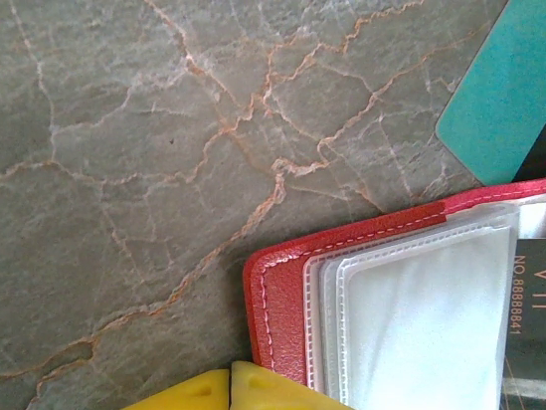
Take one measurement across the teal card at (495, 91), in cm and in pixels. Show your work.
Physical size ≈ 4.2 cm
Edge pixels: (495, 25), (495, 183)
Size in the image = 183 − 25 = 158 px
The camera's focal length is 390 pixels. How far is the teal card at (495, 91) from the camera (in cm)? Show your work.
Distance from the camera = focal length × physical size ÷ size in the image = 390 × 4.2 ÷ 158 = 10.4 cm
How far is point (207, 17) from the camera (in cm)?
7.4
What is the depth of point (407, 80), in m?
0.094
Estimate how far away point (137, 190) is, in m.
0.076
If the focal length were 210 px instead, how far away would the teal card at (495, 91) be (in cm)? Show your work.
Distance from the camera = focal length × physical size ÷ size in the image = 210 × 4.2 ÷ 158 = 5.6 cm
